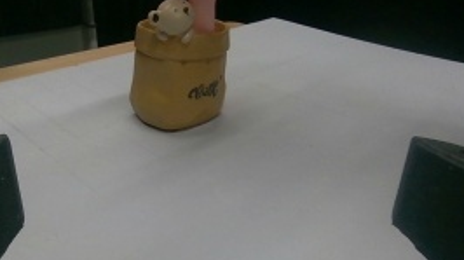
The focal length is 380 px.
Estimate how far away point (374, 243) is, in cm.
21.9
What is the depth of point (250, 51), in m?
0.523
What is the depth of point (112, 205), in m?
0.236
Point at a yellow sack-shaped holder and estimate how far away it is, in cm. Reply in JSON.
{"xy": [178, 84], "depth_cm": 29.7}
